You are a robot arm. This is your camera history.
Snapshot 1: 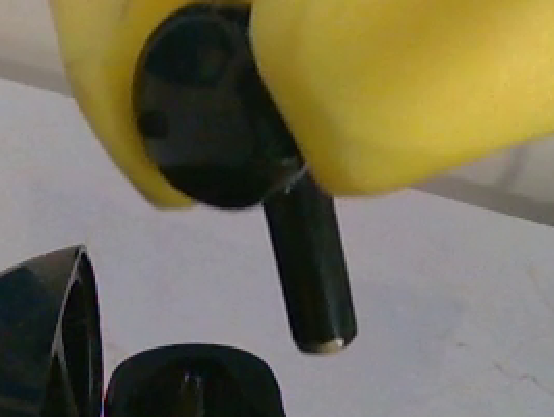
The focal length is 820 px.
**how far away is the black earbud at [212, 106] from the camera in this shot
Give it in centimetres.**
6.0 cm

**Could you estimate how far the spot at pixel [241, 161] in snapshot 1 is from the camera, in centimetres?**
6.1 cm

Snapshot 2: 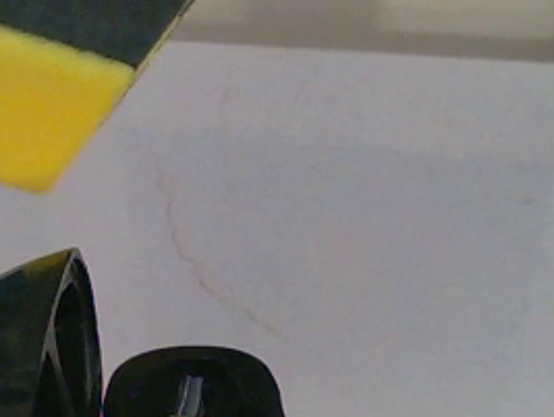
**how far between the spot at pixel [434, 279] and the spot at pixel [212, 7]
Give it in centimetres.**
39.0 cm

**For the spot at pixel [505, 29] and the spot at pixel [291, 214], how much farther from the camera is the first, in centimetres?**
19.9 cm

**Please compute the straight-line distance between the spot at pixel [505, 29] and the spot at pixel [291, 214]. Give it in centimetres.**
29.8 cm

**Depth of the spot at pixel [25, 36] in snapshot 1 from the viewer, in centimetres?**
70.1 cm

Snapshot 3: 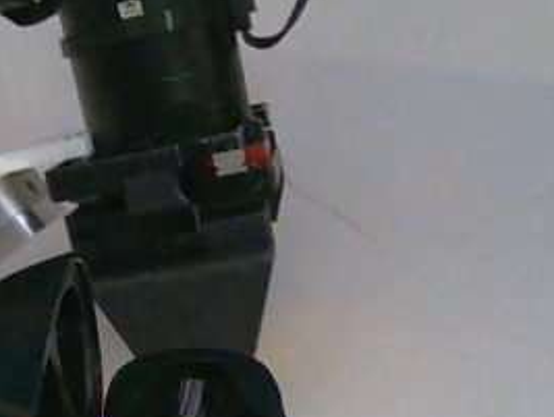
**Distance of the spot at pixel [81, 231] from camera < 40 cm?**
Yes

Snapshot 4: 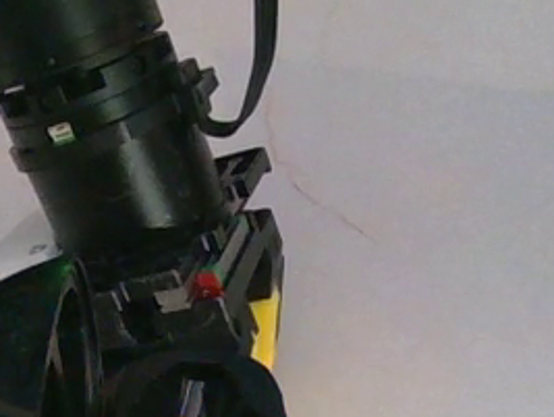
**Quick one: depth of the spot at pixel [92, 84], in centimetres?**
22.7 cm

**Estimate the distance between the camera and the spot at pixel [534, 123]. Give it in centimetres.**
47.2 cm

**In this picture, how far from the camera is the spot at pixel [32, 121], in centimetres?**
22.9 cm

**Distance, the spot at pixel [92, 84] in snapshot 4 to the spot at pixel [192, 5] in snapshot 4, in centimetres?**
41.3 cm

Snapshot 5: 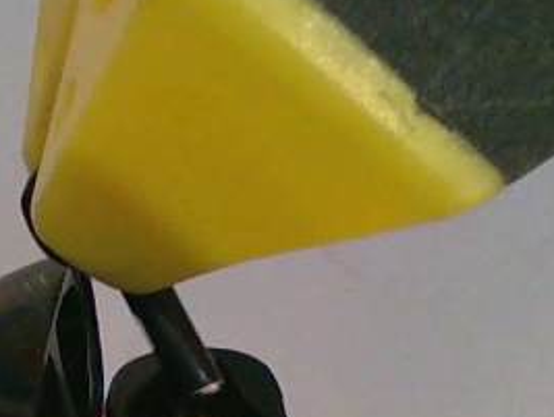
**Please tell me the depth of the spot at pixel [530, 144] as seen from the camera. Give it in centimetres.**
6.5 cm

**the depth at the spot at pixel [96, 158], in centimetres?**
6.6 cm

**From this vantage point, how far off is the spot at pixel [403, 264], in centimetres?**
33.1 cm

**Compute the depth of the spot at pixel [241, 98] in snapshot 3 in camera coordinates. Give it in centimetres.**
27.3 cm

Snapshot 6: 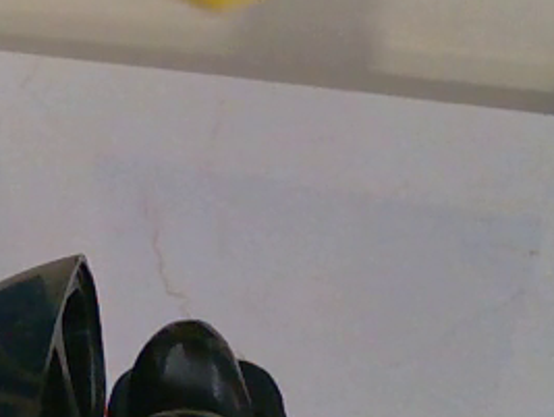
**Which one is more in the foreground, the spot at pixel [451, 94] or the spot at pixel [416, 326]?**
The spot at pixel [416, 326]

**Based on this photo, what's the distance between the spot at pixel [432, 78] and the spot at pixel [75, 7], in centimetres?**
31.0 cm

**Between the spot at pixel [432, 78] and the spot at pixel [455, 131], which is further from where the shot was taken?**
The spot at pixel [432, 78]

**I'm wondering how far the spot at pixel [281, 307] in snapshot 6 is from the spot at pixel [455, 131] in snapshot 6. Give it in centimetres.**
22.9 cm

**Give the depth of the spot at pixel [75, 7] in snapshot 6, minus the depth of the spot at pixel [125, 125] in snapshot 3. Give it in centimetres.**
45.6 cm

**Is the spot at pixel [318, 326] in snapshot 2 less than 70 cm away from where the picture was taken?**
Yes

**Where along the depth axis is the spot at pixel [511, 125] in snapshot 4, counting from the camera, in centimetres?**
47.1 cm

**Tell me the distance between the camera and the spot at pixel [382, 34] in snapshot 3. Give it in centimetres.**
55.1 cm

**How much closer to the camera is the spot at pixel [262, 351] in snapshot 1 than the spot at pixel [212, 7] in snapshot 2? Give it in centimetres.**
30.4 cm

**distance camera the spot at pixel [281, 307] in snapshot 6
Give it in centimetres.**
40.5 cm

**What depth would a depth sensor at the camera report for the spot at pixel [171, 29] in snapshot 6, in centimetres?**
70.3 cm

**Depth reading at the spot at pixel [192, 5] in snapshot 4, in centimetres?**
62.2 cm

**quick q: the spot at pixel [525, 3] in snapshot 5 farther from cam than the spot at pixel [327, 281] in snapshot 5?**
No

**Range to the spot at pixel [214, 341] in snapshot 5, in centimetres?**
28.1 cm

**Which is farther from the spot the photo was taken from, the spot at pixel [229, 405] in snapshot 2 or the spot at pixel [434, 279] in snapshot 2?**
The spot at pixel [434, 279] in snapshot 2

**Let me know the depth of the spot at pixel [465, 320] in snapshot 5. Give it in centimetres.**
31.1 cm

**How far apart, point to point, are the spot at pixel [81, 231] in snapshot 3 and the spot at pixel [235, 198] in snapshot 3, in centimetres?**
4.9 cm

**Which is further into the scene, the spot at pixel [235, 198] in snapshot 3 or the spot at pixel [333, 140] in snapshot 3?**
The spot at pixel [333, 140] in snapshot 3

